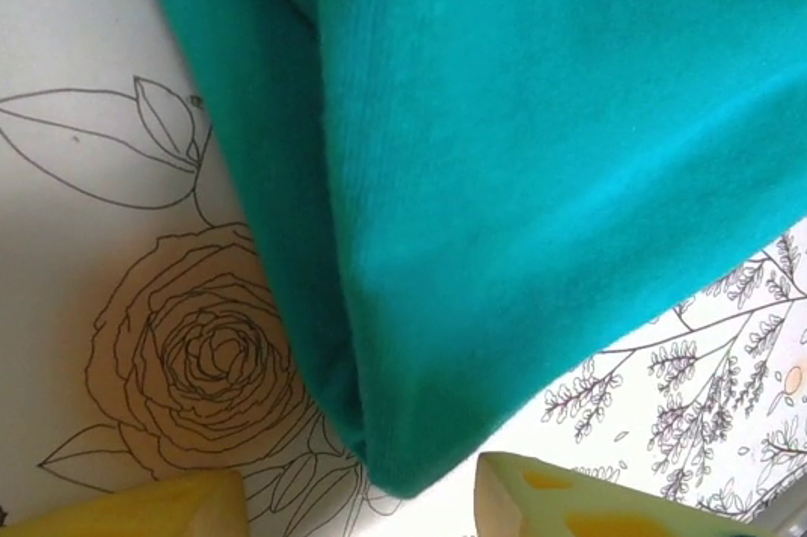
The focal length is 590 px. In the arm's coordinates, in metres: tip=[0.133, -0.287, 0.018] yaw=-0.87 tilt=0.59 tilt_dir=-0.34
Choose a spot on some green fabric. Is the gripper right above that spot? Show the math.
Green fabric: pixel (512, 121)
Where the gripper would land: (342, 468)
Error right in the image ~ 0.021 m
Error up in the image ~ 0.056 m
Image right, in the arm's axes = (cos(yaw), sin(yaw)) = (cos(-0.87), sin(-0.87)) = (0.645, -0.764)
Image up, in the arm's axes = (-sin(yaw), cos(yaw)) = (0.764, 0.645)
Move = error right * image right + error up * image up = 0.021 * (0.645, -0.764) + 0.056 * (0.764, 0.645) = (0.056, 0.020) m
Goal = tip + move = (0.133, -0.287) + (0.056, 0.020) = (0.189, -0.267) m
Length of the move = sqrt(0.056**2 + 0.020**2) = 0.059 m
Lined up (within 0.02 m)? 0.059 >= 0.02, so no
